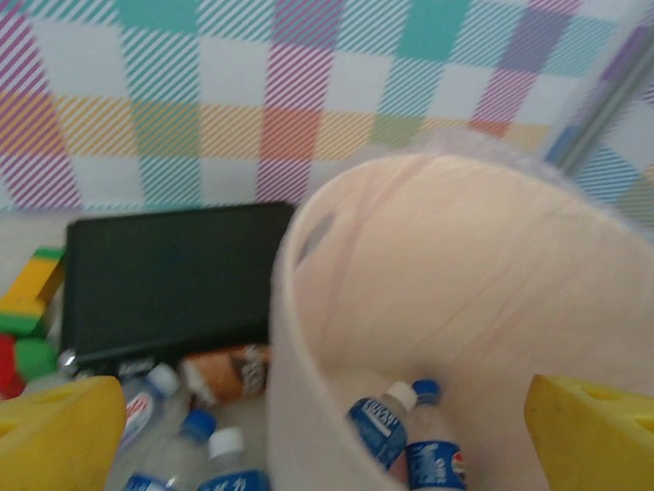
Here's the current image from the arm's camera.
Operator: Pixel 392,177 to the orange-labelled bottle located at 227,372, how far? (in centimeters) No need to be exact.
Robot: about 25 cm
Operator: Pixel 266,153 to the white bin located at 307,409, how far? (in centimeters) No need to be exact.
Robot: about 52 cm
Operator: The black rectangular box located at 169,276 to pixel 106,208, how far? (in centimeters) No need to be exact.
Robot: about 25 cm
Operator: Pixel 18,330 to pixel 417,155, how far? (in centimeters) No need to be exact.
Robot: about 43 cm
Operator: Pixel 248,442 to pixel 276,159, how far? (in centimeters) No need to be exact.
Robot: about 41 cm
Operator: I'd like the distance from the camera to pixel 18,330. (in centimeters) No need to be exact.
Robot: about 41 cm
